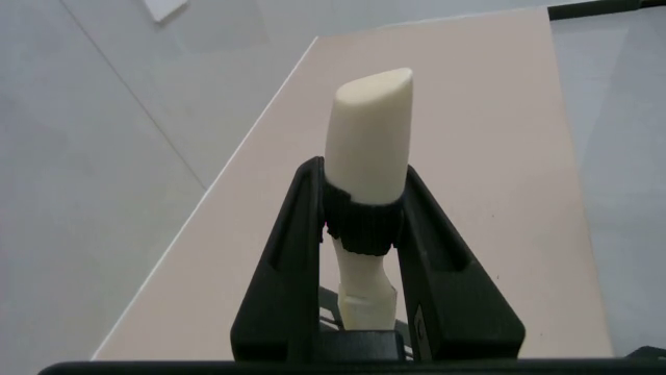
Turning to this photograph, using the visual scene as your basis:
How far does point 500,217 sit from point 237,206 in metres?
0.439

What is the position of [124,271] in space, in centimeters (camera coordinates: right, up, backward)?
(-32.1, -12.1, -52.4)

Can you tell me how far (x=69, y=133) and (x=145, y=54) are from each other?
0.626 feet

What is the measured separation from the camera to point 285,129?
0.785m

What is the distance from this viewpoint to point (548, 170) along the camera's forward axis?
1.675 feet

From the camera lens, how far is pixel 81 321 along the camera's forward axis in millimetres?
464

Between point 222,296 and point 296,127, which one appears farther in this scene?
point 296,127

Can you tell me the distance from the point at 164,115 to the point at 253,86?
29.2 cm

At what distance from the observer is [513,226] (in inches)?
17.97

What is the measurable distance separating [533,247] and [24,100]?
0.651m

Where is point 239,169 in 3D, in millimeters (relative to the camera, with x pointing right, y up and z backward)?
(-195, 49, -721)

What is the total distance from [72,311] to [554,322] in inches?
23.33

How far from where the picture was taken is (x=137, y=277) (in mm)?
546

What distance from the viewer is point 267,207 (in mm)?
609

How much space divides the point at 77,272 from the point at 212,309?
187mm

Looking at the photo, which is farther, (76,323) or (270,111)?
(270,111)

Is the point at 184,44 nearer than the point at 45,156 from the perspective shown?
No

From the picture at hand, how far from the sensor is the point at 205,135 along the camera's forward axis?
692 mm

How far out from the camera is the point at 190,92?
65.8 centimetres

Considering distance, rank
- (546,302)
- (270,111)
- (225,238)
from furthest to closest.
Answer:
(270,111), (225,238), (546,302)

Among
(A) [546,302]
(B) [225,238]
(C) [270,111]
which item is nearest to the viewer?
(A) [546,302]

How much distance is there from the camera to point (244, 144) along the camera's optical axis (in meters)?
0.787

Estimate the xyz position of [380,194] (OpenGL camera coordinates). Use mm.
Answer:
(12, 0, -84)
